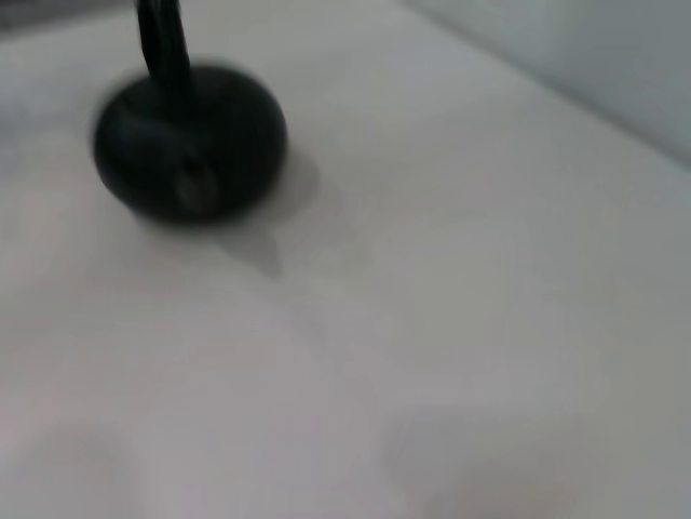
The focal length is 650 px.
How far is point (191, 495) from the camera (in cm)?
30.7
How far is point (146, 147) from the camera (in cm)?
40.1
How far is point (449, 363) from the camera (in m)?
0.351
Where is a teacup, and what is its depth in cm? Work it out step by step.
Location: (189, 142)
Opposite edges: (117, 93), (285, 151)
Apparent span = √((285 − 117)² + (151 − 93)²) = 178 px
Real span ≈ 11.3 cm
Distance from the camera = focal length × real span ÷ apparent span = 650 × 11.3 ÷ 178 = 41.3 cm
